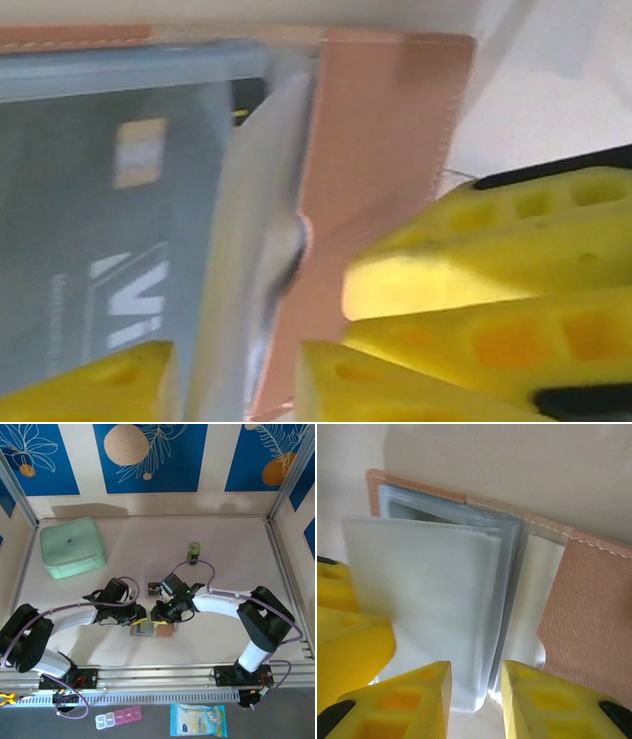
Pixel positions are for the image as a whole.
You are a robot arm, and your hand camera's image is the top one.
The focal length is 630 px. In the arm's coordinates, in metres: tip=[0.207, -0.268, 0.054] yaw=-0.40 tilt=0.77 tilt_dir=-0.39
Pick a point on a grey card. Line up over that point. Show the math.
Grey card: pixel (91, 236)
Going straight down, the gripper lands at: (134, 294)
Error right in the image ≈ -0.007 m
Error up in the image ≈ 0.016 m
Image right, in the arm's axes = (cos(yaw), sin(yaw)) = (cos(-0.40), sin(-0.40)) = (0.921, -0.389)
Image up, in the arm's axes = (-sin(yaw), cos(yaw)) = (0.389, 0.921)
Move = error right × image right + error up × image up = -0.007 × (0.921, -0.389) + 0.016 × (0.389, 0.921) = (0.000, 0.017) m
New position = tip + move = (0.207, -0.268) + (0.000, 0.017) = (0.207, -0.251) m
Distance to move = √(0.000² + 0.017²) = 0.017 m
Already lined up (within 0.02 m)? 0.017 < 0.02, so yes
